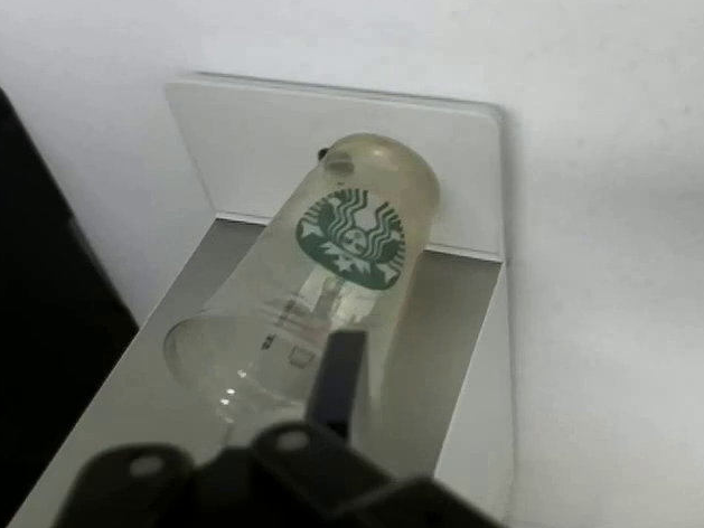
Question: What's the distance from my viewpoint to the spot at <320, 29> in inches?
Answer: 15.9 in

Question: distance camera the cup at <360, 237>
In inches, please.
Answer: 14.1 in

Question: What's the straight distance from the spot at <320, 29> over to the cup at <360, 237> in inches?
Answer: 4.5 in

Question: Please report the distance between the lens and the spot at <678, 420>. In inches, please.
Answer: 20.6 in

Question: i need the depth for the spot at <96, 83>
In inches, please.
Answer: 19.4 in

